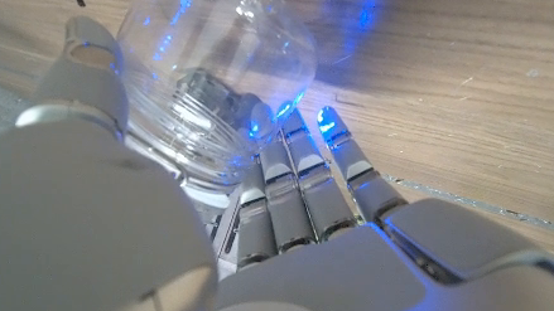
[INFO] the surface at 524,49 vs the surface at 468,93 farther: the surface at 468,93
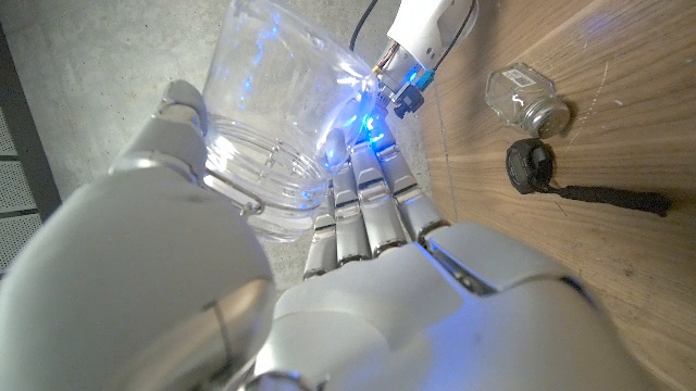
[INFO] the surface at 513,209 vs the surface at 613,20 farther: the surface at 513,209
